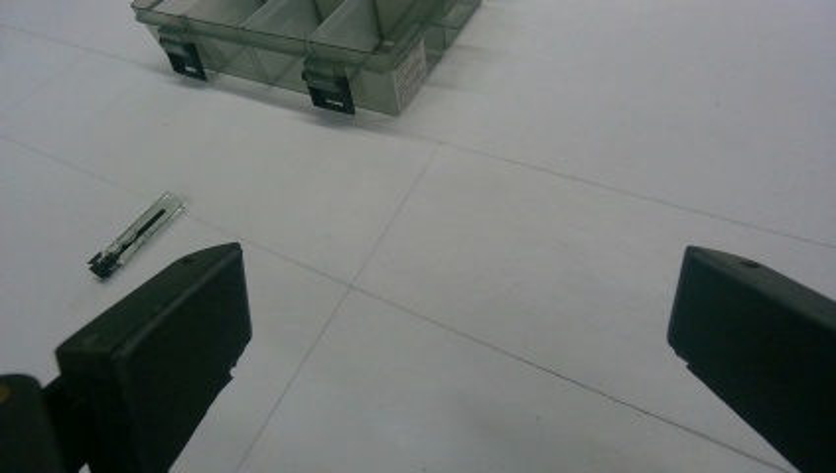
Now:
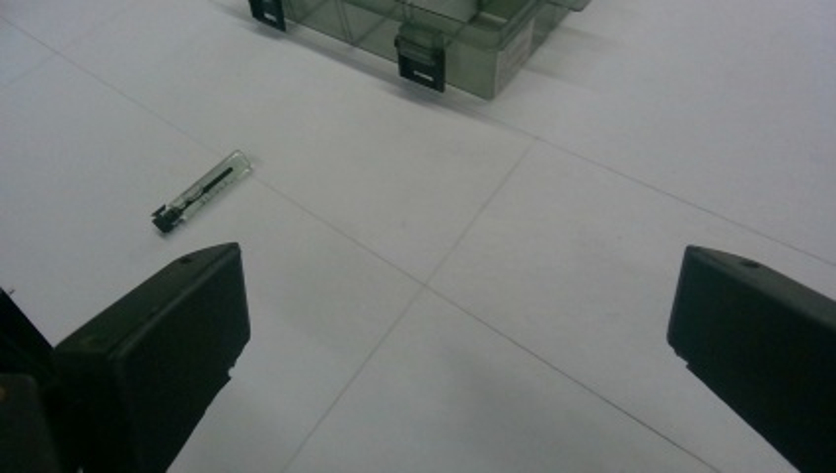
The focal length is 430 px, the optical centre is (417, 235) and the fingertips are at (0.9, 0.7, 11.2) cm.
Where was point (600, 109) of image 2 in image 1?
[494, 110]
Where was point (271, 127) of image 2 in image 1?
[199, 167]
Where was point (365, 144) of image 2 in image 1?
[288, 171]
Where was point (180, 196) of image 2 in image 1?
[115, 241]
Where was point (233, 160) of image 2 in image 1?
[164, 202]
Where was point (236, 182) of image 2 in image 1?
[169, 222]
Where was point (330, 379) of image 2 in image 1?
[271, 385]
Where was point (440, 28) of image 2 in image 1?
[341, 58]
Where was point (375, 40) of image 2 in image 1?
[291, 78]
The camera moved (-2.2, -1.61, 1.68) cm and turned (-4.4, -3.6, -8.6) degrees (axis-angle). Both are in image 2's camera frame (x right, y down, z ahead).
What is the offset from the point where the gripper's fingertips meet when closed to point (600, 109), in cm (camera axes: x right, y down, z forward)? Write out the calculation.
In image 1: (494, 110)
Lens distortion: small
Corrected for the turn = (494, 110) rotated by (4.4, 3.6, 8.6) degrees = (546, 87)
Parallax in x = 546 - 600 = -54 px
Pixels from centre = 546 - 417 = 129 px
Depth = (focal length × move right - pixels from centre × move ahead) / parallax = (430 × (-2.2) - 129 × 1.68) / (-54) = (-946 - 216.72) / (-54) = -1162.72 / (-54) = 21.5 cm
Right of the camera = (x - centre x) × depth / focal length = (600 - 417) × 21.5 / 430 = 9.2 cm
Down from the camera = (y - centre y) × depth / focal length = (109 - 235) × 21.5 / 430 = -6.3 cm
Offset = (right, down, depth) - fingertips = (9.2, -6.3, 21.5) - (0.9, 0.7, 11.2) = (8.3, -7.0, 10.3) cm
Is that point where the fingertips would close? no
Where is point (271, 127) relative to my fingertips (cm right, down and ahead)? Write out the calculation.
In image 1: (199, 167)
Lens distortion: small
Corrected for the turn = (199, 167) rotated by (4.4, 3.6, 8.6) degrees = (243, 106)
Parallax in x = 243 - 271 = -28 px
Pixels from centre = 243 - 417 = -174 px
Depth = (focal length × move right - pixels from centre × move ahead) / parallax = (430 × (-2.2) - (-174) × 1.68) / (-28) = (-946 - (-292.32)) / (-28) = -653.68 / (-28) = 23.3 cm
Right of the camera = (x - centre x) × depth / focal length = (271 - 417) × 23.3 / 430 = -7.9 cm
Down from the camera = (y - centre y) × depth / focal length = (127 - 235) × 23.3 / 430 = -5.9 cm
Offset = (right, down, depth) - fingertips = (-7.9, -5.9, 23.3) - (0.9, 0.7, 11.2) = (-8.8, -6.6, 12.1) cm
Is that point where the fingertips would close? no
